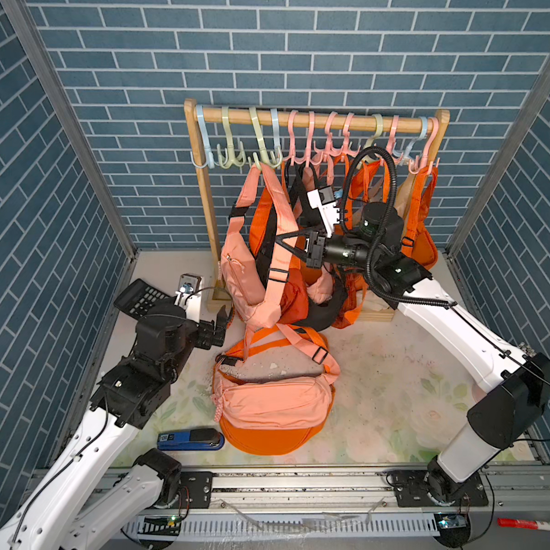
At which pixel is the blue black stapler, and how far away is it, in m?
(166, 439), 0.788 m
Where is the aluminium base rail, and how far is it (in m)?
(460, 506), 0.730 m
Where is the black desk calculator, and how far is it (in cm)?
(141, 299), 106.2 cm
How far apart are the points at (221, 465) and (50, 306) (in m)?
0.57
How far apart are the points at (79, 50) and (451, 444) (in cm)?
114.8
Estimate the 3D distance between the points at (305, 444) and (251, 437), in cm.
13.2
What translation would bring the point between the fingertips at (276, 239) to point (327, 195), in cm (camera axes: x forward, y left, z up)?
-6.4, -9.2, 7.1
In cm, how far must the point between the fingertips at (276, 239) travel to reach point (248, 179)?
16.3
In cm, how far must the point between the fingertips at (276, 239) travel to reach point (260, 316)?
18.6
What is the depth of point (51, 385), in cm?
83.0
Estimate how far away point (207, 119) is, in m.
0.71
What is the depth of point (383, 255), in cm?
56.8
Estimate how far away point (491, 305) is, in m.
1.07
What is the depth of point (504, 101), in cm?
87.3
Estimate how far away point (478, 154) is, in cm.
98.9
